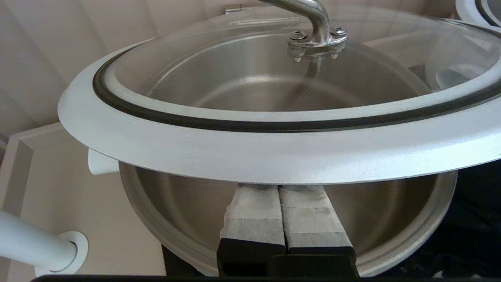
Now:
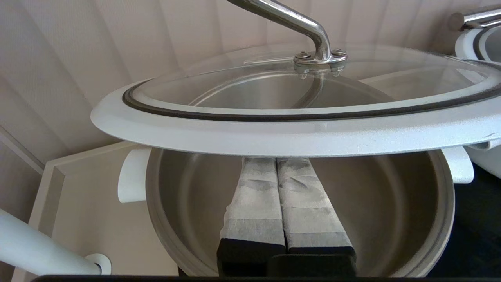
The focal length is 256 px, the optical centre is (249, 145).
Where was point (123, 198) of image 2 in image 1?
[96, 170]
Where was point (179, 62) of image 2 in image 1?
[155, 22]
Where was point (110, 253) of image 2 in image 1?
[86, 230]
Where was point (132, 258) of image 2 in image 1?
[111, 235]
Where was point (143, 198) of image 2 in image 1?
[116, 170]
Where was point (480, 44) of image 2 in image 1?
out of view
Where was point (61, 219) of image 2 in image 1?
[30, 197]
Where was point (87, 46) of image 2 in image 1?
out of view
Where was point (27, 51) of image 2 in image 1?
out of view
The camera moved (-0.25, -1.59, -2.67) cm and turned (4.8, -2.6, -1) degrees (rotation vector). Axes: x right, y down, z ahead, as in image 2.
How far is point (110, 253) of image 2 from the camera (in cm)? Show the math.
In image 1: (86, 230)
Lens distortion: small
Corrected for the turn = (86, 230) rotated by (-4.8, 2.6, 1) degrees = (96, 249)
Shift in x = 96 - 110 = -14 px
Pixels from centre = 96 - 249 = -153 px
Depth = (focal length * move right - pixels from centre * move ahead) / shift = (256 * (-0.25) - (-153) * (-2.67)) / (-14) = (-64 - 408.51) / (-14) = -472.51 / (-14) = 33.8 cm
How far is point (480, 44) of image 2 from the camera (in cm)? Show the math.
In image 1: out of view, so can't triangulate
Estimated depth ≈ 38.0 cm
